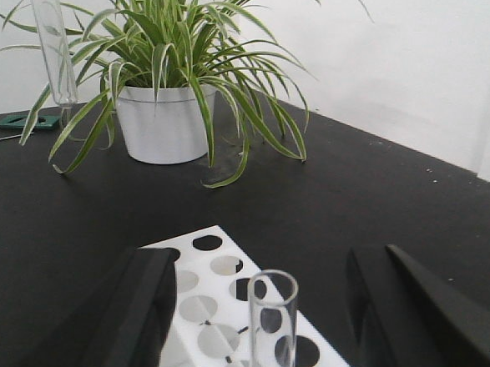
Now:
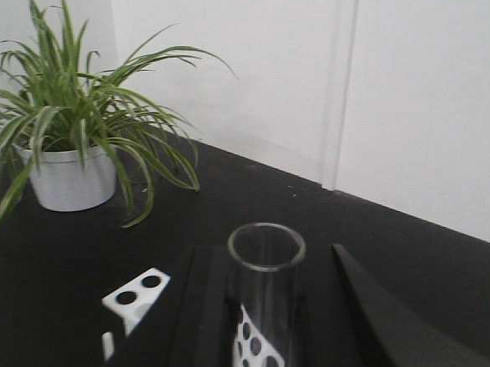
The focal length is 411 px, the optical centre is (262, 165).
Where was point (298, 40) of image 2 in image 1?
out of view
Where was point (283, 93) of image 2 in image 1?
[433, 44]
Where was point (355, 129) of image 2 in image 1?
out of view
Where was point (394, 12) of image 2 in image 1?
out of view
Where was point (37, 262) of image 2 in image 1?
[102, 210]
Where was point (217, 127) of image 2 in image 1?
[339, 94]
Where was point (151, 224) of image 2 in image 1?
[240, 189]
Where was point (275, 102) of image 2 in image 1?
[420, 58]
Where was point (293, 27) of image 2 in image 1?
out of view
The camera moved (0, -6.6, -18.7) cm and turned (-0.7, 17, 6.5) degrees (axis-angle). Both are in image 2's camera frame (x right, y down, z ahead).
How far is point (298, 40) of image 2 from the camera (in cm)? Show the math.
Same point in image 1: out of view, so can't triangulate
Depth by eye ≈ 86.5 cm
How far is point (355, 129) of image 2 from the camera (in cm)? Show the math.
Same point in image 1: out of view, so can't triangulate
Depth by eye ≈ 85.2 cm
